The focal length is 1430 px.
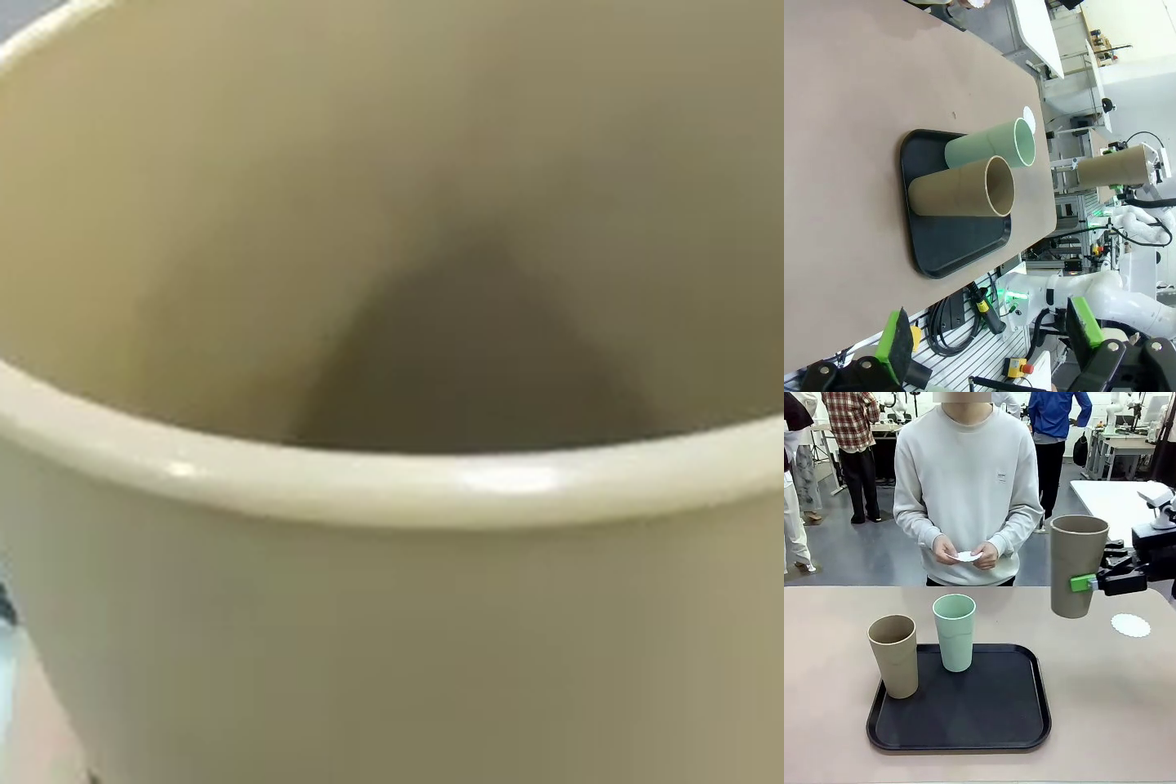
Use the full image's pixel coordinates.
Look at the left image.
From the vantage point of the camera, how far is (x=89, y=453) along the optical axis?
2.58 inches

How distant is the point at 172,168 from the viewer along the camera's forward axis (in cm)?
11.8

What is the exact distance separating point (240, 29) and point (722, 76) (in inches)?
1.63

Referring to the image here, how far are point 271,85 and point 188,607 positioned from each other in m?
0.06

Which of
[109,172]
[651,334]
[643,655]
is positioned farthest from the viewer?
[651,334]

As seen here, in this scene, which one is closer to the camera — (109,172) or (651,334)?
(109,172)

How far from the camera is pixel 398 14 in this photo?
122 millimetres

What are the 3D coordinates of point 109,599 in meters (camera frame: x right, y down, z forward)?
(-0.015, 0.011, 0.073)

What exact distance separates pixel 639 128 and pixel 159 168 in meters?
0.04

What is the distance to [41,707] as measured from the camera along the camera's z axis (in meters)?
0.54

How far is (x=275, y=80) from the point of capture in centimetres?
12.1

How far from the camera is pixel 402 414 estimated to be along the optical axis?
5.61 inches

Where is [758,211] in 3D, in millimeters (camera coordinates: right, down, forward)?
(32, -16, 122)

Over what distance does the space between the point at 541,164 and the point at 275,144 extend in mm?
25

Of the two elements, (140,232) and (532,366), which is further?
(532,366)

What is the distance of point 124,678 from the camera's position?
3.10 inches

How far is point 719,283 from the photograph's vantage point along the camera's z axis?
0.13 meters
